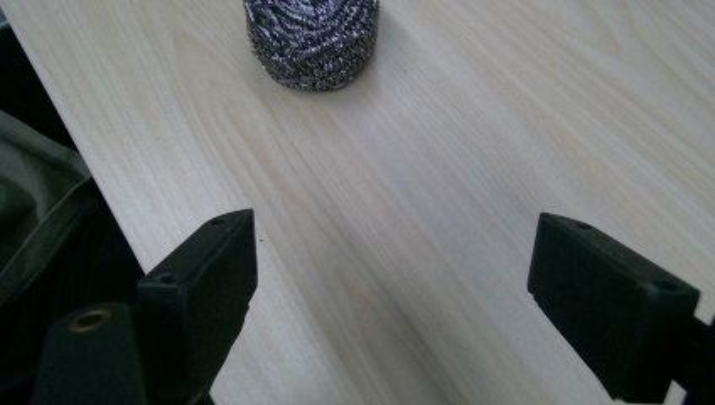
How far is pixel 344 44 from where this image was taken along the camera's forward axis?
150mm

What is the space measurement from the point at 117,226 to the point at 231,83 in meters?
0.174

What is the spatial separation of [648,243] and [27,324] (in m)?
0.356

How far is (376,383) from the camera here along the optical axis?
5.63 inches

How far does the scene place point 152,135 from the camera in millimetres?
175

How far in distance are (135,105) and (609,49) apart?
0.771ft

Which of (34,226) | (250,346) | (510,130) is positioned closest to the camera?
(250,346)

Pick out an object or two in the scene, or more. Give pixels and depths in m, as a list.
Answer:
- scourer (311, 39): 0.146 m

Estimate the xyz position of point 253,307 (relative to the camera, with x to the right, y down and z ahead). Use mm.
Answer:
(-43, 44, 152)

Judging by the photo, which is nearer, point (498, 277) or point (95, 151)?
point (498, 277)

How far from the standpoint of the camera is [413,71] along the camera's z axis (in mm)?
179

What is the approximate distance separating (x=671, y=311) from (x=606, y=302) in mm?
11

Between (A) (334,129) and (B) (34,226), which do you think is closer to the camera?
(A) (334,129)

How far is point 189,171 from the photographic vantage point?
0.169 meters

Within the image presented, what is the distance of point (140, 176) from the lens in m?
0.169

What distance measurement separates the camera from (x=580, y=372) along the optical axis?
142 millimetres

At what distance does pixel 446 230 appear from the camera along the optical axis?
158 millimetres

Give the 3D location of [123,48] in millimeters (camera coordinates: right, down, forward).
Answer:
(-121, -80, 188)
